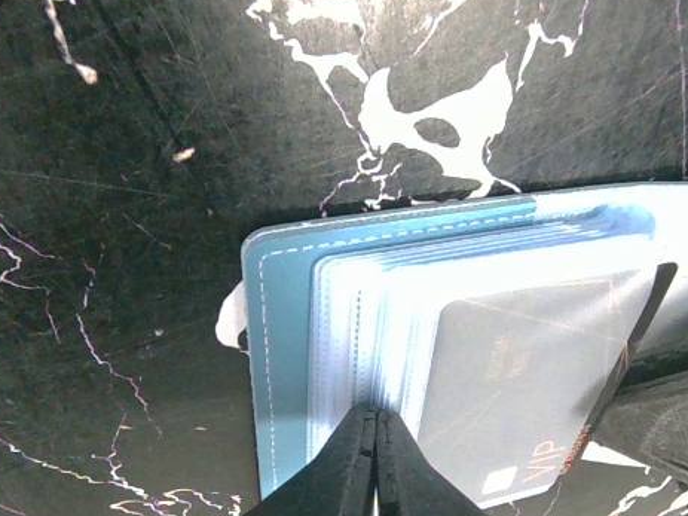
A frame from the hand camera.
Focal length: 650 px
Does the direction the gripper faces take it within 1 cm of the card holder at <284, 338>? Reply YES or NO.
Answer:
NO
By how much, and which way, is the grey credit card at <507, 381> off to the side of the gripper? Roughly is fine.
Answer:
Right 3 cm
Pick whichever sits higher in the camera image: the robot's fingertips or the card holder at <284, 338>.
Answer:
The card holder at <284, 338>
